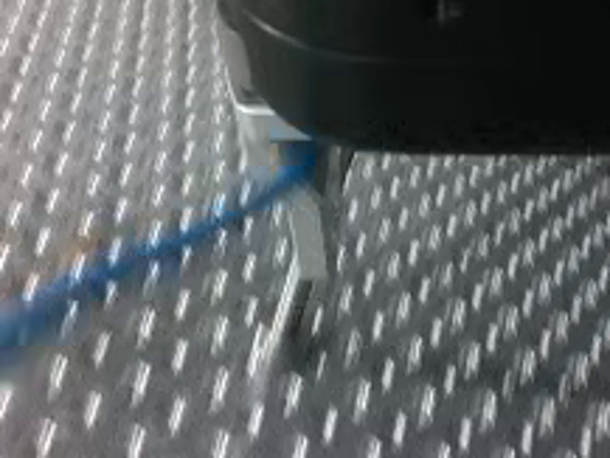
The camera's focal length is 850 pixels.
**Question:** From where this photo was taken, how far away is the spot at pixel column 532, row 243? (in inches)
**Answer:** about 13.1 inches

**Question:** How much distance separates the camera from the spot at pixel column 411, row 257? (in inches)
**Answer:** about 12.0 inches

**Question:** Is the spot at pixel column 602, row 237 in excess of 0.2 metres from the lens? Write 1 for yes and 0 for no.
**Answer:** 1

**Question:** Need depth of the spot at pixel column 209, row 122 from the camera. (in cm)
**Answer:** about 34.3 centimetres

